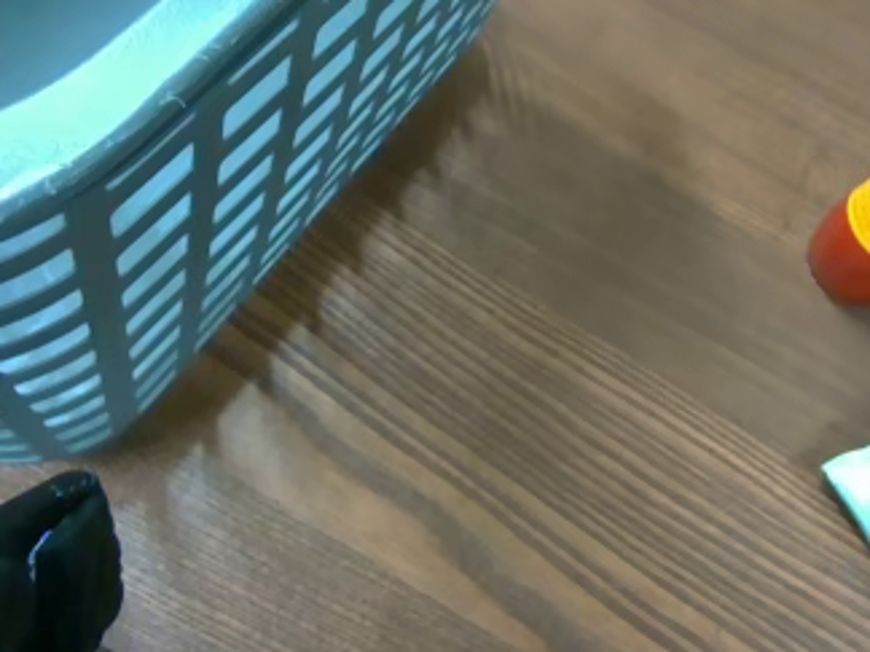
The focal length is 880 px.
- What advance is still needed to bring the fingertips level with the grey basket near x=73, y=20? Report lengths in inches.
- 14.1 inches.
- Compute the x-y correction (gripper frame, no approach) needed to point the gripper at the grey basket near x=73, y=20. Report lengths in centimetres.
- Left: 23.3 centimetres, down: 3.3 centimetres.
